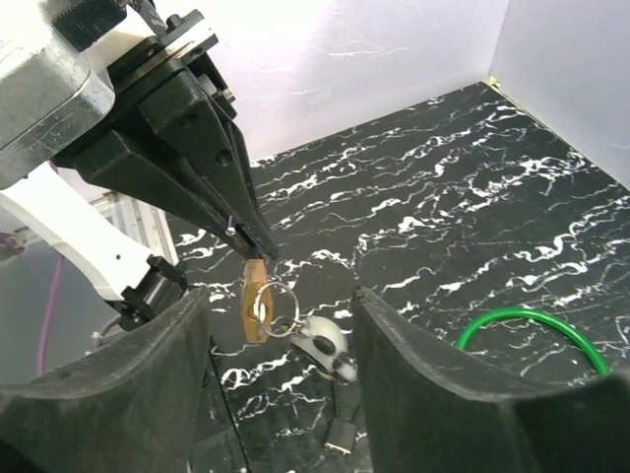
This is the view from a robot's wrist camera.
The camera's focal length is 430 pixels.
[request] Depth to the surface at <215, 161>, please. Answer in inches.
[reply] 7.3 in
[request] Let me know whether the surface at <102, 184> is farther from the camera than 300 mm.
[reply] No
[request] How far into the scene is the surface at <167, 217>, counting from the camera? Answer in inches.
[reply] 28.6 in
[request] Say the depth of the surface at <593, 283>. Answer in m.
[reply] 0.614 m
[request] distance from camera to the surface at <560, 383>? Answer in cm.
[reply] 53.1 cm
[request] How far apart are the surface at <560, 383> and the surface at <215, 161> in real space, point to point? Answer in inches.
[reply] 20.8 in
